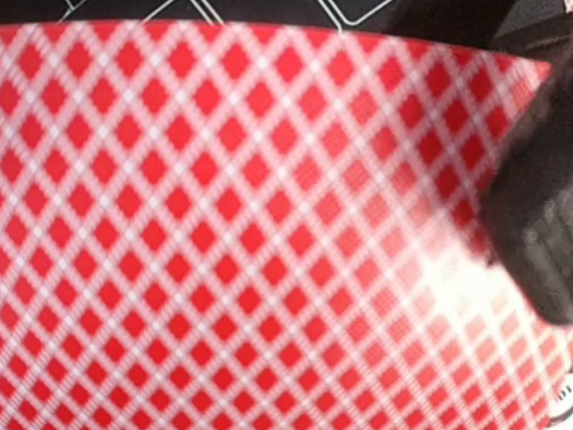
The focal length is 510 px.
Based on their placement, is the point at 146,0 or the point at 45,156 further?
the point at 146,0

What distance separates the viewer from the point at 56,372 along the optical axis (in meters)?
0.04

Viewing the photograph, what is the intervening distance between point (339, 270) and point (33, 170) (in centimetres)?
2.7

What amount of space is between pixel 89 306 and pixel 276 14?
0.15 metres

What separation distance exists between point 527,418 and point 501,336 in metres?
0.01

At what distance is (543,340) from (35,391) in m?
0.05

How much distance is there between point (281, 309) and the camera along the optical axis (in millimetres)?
42

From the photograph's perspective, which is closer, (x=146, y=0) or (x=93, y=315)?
(x=93, y=315)

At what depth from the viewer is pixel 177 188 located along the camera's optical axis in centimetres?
3.9

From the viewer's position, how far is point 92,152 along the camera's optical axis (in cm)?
3.8

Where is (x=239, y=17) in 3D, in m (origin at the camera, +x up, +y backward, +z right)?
(0.068, -0.165, -0.016)

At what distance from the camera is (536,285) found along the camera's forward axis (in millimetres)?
32

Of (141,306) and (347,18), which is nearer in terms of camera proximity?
(141,306)

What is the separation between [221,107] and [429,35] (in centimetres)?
3.2

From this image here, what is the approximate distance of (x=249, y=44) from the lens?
0.04 m

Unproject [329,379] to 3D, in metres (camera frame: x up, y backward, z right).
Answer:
(-0.015, -0.044, 0.004)

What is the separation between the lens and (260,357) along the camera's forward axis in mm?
43

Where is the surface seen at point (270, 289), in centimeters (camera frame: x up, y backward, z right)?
(-0.6, -4.2, -0.1)

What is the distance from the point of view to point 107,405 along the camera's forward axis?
43 millimetres

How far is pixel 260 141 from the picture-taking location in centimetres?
3.9

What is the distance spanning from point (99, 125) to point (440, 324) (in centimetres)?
3.4
